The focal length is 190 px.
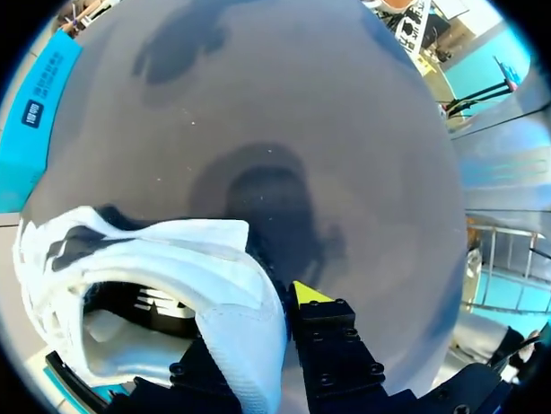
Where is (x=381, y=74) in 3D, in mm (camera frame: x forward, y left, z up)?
(161, -127, 160)

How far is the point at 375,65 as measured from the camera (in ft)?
0.527

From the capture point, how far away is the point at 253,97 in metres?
0.154

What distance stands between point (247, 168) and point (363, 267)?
0.138 metres

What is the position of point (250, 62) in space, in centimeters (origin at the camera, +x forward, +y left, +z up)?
(15.4, 2.6, 15.0)

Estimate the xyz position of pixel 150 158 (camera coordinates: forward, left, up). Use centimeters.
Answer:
(14.9, 12.0, 4.7)

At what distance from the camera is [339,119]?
158 mm

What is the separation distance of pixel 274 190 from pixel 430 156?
190 mm

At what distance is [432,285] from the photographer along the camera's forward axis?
0.163m

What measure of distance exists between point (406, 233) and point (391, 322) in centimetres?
10.8

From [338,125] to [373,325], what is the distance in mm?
213

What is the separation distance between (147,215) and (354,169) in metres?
0.195

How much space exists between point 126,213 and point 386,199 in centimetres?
25.6

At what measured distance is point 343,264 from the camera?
157 mm

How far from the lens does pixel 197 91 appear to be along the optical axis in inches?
5.95

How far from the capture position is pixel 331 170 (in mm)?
157

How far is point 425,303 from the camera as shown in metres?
0.163

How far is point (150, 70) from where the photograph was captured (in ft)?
0.484
